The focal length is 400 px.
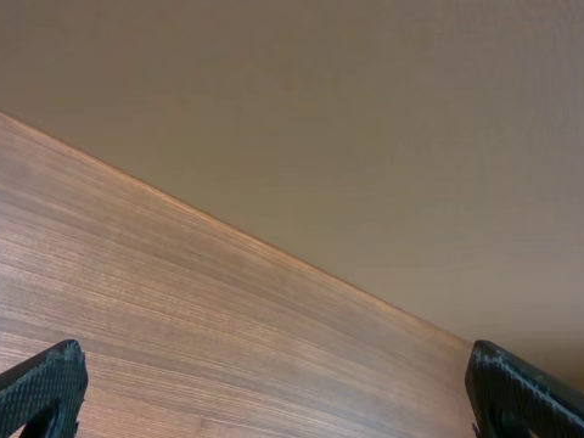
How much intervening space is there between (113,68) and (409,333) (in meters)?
0.66

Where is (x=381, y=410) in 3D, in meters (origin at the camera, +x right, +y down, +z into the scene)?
(0.145, 0.311, 0.641)

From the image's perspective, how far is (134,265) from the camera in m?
0.52

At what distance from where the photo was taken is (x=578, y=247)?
21.55 inches

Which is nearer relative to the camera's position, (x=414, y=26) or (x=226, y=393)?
(x=414, y=26)

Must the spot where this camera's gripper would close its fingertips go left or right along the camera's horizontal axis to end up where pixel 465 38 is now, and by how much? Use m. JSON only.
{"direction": "right", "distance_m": 0.152}

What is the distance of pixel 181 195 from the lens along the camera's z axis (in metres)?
0.59

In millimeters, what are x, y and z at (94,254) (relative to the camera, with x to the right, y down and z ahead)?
(-253, 46, 496)

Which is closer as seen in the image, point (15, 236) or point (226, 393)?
point (15, 236)

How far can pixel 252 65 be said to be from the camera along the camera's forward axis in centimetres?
39.8

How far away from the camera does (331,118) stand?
17.19 inches

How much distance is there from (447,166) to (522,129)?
0.278 feet

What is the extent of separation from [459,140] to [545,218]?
183 millimetres

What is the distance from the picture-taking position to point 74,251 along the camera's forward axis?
0.48m

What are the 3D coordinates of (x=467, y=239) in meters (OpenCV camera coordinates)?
(0.251, 0.029, 0.570)

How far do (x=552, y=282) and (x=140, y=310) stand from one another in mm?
614

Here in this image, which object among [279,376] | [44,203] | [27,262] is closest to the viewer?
[27,262]

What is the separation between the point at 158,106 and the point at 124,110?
4.8 cm

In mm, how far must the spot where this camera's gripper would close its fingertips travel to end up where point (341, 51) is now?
341

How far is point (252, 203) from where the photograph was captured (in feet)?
1.92

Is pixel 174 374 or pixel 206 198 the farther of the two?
pixel 206 198

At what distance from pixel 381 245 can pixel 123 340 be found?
0.39 metres

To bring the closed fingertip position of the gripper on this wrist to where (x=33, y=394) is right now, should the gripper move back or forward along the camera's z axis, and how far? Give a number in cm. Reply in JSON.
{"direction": "back", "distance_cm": 2.1}

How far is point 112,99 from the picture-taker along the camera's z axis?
464mm

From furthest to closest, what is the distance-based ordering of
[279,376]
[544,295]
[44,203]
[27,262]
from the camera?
[544,295] > [279,376] > [44,203] > [27,262]

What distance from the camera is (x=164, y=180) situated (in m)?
0.57

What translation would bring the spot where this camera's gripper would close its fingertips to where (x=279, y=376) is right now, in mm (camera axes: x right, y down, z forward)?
(-15, 193, 471)
